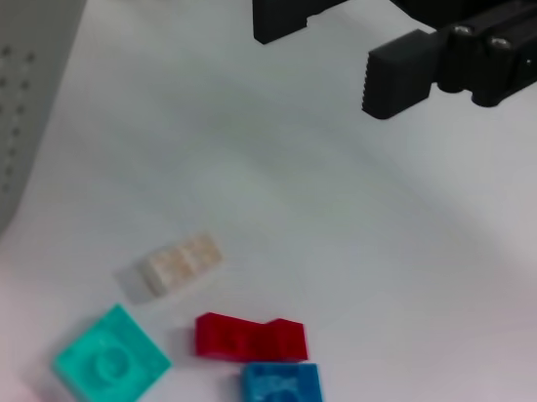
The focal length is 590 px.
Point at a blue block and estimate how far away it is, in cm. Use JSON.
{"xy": [282, 383], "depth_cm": 24.4}
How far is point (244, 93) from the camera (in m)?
0.33
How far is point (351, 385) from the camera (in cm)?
26.4
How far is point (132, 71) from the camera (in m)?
0.31
